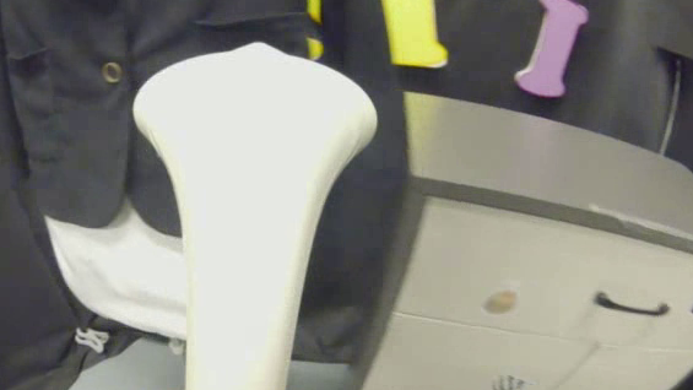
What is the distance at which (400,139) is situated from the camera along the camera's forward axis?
364 millimetres

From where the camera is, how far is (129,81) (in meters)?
0.31

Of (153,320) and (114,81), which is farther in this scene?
(153,320)

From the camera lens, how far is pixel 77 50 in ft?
0.96

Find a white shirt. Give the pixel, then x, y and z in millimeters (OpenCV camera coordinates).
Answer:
(120, 267), at (-259, 94, 397)

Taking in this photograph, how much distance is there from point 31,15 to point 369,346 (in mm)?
573

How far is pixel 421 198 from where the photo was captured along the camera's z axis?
0.30m

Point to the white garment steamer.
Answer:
[244,288]

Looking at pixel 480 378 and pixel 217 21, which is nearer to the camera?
pixel 217 21

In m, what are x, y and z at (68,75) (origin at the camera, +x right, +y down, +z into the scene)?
(-0.259, -0.149, 0.302)

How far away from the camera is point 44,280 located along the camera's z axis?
3.260ft

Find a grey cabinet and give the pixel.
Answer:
(546, 275)

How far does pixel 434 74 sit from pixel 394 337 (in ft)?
1.97

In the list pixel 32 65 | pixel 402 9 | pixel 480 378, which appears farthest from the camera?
pixel 402 9

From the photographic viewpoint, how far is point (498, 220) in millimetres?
303

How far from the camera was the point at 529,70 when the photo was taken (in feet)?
2.48

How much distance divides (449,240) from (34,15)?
18.57 inches

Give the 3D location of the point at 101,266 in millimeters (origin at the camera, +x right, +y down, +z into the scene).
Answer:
(-290, 95, 399)

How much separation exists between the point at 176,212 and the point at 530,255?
334 millimetres

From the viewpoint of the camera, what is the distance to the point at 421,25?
70.5 centimetres
